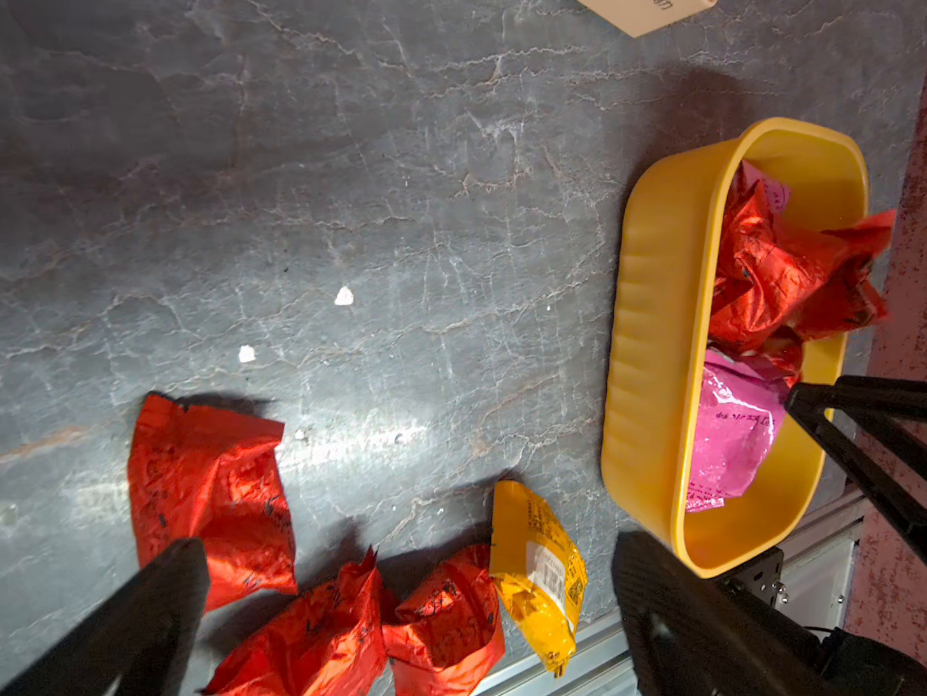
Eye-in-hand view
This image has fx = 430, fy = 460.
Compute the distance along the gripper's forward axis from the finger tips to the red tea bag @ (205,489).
0.050 m.
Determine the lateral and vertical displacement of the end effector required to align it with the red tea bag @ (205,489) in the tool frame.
Left: 0.075 m and down: 0.036 m.
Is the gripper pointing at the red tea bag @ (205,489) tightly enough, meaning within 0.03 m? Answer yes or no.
No.
